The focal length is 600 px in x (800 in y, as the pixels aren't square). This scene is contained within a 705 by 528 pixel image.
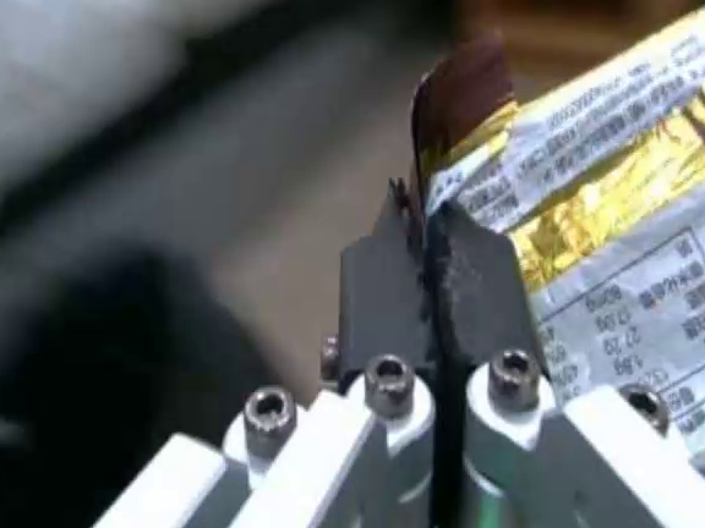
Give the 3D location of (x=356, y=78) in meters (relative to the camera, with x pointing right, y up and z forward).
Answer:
(0.010, 0.298, 1.259)

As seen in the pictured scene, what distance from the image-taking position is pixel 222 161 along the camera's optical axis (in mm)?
1014

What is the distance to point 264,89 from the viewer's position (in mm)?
1065

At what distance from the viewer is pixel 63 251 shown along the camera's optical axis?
0.838 metres

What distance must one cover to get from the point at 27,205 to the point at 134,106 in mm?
179

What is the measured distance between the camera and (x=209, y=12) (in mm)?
924

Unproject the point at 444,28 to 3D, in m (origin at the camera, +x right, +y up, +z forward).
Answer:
(0.229, 0.437, 1.444)

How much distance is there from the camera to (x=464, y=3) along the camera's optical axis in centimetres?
132.9

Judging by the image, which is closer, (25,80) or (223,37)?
(25,80)

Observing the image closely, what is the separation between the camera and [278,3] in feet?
3.499

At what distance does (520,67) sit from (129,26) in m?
0.833

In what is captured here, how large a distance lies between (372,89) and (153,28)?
58.5 cm

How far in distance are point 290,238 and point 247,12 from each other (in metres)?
0.300

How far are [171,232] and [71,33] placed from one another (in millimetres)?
293

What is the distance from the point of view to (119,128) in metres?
0.871

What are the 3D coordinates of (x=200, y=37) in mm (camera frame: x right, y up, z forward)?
(-242, 272, 936)

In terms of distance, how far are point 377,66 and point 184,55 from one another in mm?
586

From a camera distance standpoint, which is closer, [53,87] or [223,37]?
[53,87]

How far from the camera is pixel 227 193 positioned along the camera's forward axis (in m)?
1.028

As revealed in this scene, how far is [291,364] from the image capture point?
81.0 cm
